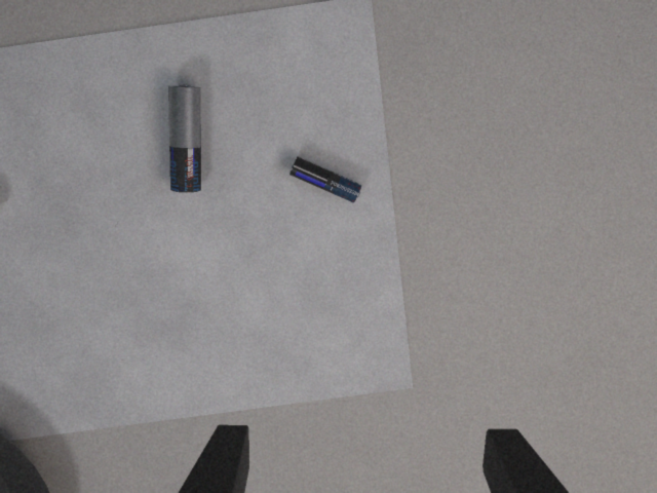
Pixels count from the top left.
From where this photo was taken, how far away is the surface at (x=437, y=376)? about 18.7in
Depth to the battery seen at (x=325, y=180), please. about 16.3in
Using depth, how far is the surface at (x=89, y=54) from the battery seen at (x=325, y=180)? about 7.0in
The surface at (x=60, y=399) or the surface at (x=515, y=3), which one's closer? the surface at (x=515, y=3)
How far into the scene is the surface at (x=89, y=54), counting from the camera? about 15.8in
